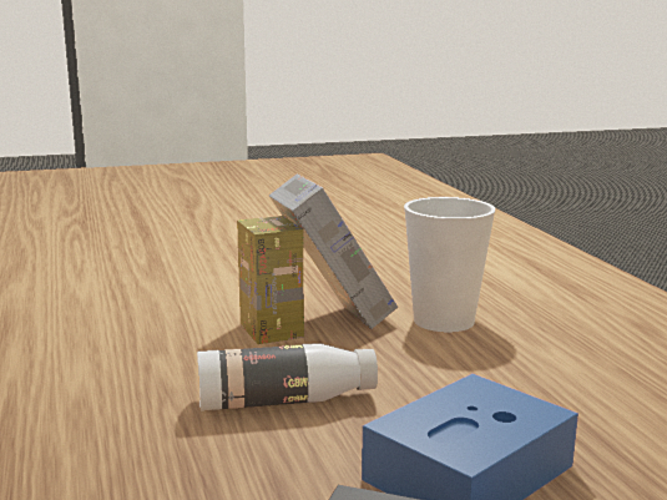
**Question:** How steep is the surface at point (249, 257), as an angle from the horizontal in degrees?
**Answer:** 90°

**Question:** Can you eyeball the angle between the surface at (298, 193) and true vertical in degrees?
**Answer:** 57°

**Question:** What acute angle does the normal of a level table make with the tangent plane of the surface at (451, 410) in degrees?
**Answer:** 89°

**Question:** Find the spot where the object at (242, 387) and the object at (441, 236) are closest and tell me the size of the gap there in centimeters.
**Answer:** 13 centimetres

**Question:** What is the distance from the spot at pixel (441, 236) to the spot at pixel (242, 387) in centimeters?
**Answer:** 23 centimetres

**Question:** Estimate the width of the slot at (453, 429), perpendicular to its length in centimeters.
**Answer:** 2 centimetres

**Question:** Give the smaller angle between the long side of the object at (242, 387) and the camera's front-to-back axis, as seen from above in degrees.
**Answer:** 80°

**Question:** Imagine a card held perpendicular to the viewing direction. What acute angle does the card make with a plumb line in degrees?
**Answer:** 16°

